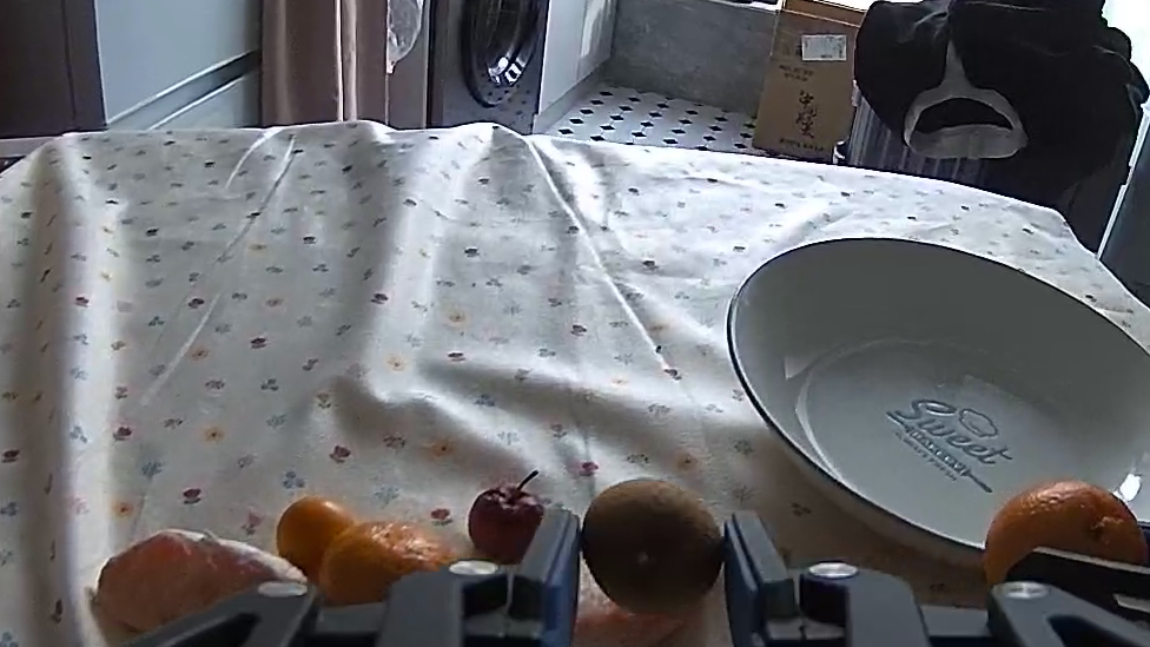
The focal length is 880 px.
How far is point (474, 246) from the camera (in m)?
0.420
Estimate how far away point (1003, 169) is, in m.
1.196
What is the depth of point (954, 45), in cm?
117.3
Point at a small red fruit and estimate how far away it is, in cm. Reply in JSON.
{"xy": [504, 517], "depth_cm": 25.8}
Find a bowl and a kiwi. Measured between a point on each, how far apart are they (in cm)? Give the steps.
Bowl: at (931, 380), depth ≈ 37.3 cm
Kiwi: at (649, 539), depth ≈ 14.4 cm
Gap across the image ≈ 12.3 cm
Depth gap = 37.3 − 14.4 = 22.9 cm
Straight-line distance = √(gap across the image² + depth gap²) = √(12.3² + 22.9²) = 26.0 cm
